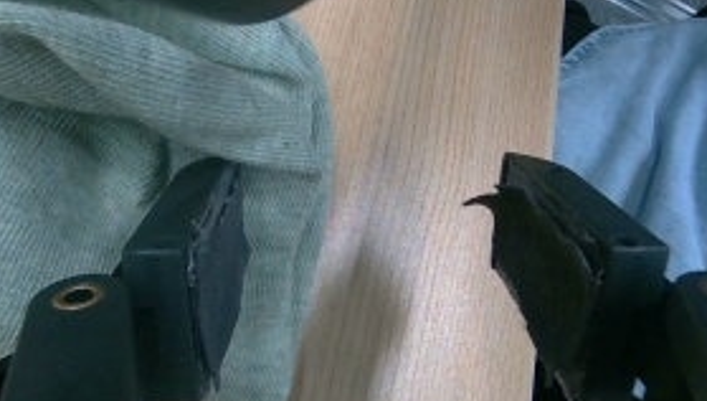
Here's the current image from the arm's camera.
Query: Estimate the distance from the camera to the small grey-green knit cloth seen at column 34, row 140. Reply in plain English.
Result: About 98mm from the camera.
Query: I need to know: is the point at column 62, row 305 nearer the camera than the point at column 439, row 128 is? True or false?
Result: True
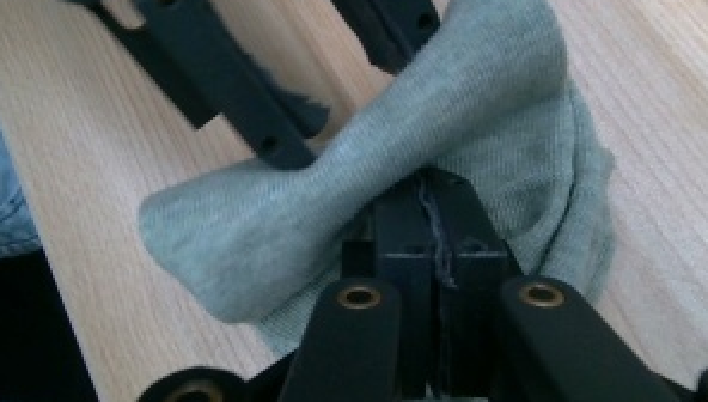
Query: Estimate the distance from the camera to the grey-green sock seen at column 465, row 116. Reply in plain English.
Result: About 75mm from the camera.
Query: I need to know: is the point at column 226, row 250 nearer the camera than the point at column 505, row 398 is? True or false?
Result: False
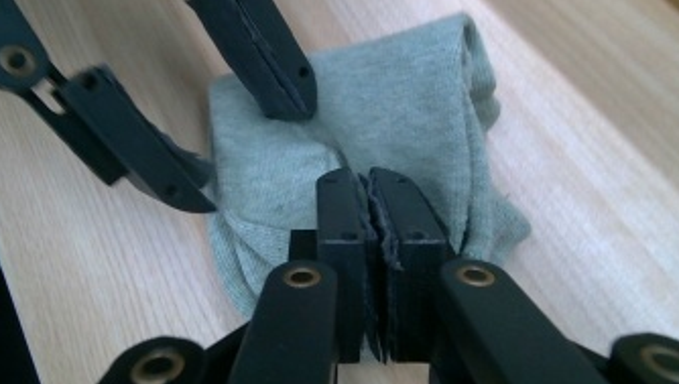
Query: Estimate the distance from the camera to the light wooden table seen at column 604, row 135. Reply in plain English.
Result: About 129mm from the camera.
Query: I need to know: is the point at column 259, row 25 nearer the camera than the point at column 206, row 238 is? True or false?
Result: True
